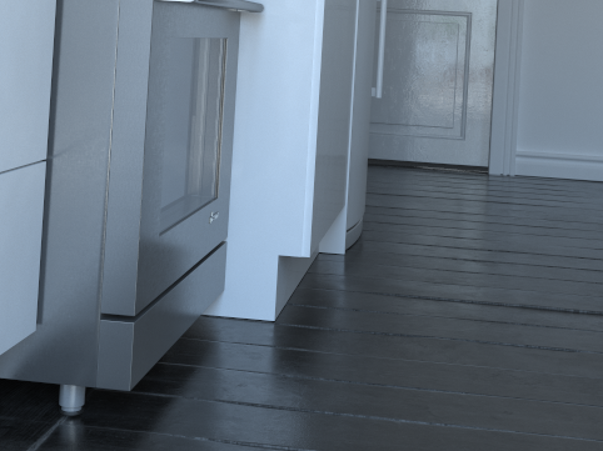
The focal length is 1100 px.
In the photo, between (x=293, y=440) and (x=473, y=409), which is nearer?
(x=293, y=440)

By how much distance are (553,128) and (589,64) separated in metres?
0.35

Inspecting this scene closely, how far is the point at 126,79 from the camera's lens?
170 centimetres

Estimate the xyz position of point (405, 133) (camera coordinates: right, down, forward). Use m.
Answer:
(0.51, -0.45, 5.44)

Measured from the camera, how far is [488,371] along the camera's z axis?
2.19 metres

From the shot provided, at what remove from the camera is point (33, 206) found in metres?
1.69

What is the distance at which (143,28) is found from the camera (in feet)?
5.51

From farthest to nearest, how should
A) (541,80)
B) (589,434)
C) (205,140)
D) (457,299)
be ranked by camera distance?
(541,80), (457,299), (205,140), (589,434)

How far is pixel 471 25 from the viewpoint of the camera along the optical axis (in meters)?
5.31

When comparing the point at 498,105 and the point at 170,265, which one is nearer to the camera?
the point at 170,265

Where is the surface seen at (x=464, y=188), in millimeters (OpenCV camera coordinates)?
(700, -161, 4774)

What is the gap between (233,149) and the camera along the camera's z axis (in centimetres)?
241

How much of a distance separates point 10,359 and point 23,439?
0.45ft

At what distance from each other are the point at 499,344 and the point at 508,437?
0.56 m

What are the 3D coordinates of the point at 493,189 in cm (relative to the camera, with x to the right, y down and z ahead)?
(83, -16, 478)

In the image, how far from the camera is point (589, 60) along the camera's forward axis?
205 inches

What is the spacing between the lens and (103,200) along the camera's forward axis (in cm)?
173

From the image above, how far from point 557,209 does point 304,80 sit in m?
2.20

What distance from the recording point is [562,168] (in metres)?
5.29

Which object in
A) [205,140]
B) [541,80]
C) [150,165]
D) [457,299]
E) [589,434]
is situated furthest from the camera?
[541,80]

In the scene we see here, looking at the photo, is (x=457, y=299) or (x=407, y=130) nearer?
(x=457, y=299)

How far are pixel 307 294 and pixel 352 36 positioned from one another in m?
0.75

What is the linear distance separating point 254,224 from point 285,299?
0.26m
